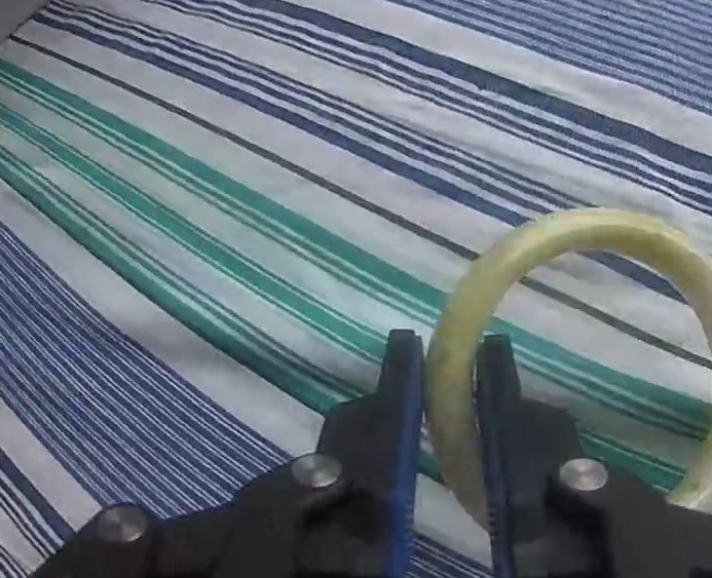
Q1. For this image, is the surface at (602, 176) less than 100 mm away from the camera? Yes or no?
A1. No.

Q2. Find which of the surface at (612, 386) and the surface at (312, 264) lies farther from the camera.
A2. The surface at (312, 264).

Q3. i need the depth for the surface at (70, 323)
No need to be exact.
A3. 210 mm.

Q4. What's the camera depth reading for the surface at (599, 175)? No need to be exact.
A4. 174 mm.

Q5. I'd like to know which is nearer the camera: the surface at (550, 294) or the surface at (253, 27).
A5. The surface at (550, 294).

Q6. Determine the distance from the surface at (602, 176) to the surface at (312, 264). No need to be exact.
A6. 90 mm.

